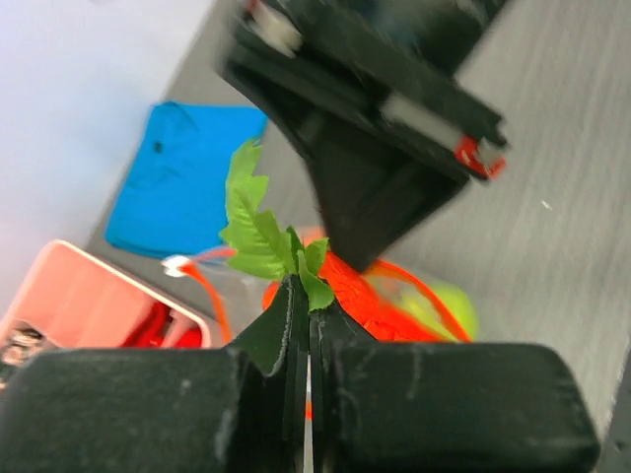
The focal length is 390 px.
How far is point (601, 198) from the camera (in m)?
0.383
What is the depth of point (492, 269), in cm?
39.7
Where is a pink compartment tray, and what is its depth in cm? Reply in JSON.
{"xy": [73, 298], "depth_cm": 51.1}
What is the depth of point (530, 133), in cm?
42.6
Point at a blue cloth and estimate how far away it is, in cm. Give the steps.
Pixel: (170, 209)
Edges: (155, 257), (212, 107)
Apparent size = sqrt((212 - 155)^2 + (257 - 107)^2) = 160 px
Physical size: about 24.1 cm
Distance from the camera = focal length * physical size / apparent size = 390 * 24.1 / 160 = 58.7 cm
